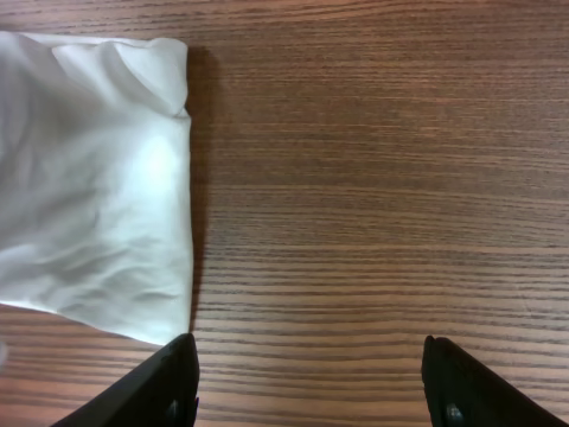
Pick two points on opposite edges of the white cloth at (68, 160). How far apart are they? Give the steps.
Actual size ≈ 17.3 cm
Endpoints: (68, 37), (68, 317)
Apparent size = 317 − 37 = 280 px
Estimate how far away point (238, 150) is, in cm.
21.1
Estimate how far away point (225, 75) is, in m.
0.202
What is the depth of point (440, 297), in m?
0.218
